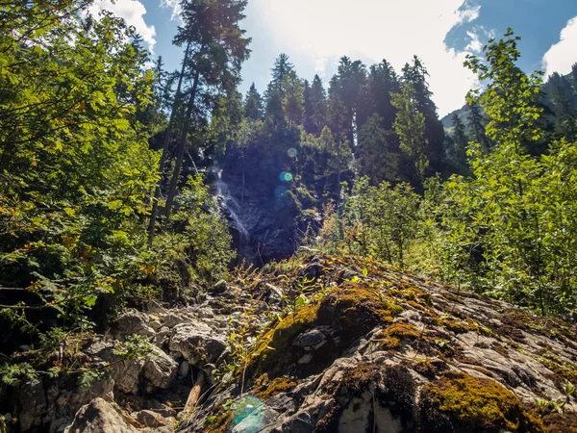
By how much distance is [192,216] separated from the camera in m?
17.0

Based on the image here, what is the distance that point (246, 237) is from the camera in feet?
114

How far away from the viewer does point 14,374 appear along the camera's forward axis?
3572 millimetres

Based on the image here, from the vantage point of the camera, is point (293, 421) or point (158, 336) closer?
point (293, 421)

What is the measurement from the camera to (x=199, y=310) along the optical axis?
292 inches

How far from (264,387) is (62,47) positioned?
6184 mm

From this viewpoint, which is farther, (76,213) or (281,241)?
(281,241)

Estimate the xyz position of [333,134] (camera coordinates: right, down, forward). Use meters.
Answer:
(8.06, -14.82, 54.12)

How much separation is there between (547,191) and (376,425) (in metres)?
4.51

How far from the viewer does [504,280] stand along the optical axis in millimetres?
4617

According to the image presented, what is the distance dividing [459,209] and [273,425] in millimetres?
7041

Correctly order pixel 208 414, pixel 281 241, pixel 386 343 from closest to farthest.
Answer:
pixel 386 343 → pixel 208 414 → pixel 281 241

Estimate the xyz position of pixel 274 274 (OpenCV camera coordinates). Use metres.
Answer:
(-0.52, 2.18, 11.27)

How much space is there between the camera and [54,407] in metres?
3.62

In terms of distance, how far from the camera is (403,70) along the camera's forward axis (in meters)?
49.1

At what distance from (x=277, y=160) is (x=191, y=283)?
36.8m

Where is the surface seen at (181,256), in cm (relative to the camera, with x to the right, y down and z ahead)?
(-409, 152, 1146)

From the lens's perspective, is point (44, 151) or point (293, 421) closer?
point (293, 421)

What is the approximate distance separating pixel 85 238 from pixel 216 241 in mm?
12602

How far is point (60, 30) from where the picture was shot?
4.30 m

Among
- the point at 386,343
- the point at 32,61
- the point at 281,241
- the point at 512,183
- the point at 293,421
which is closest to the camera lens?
the point at 293,421

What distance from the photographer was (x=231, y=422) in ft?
7.54

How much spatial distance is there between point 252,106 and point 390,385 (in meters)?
63.6
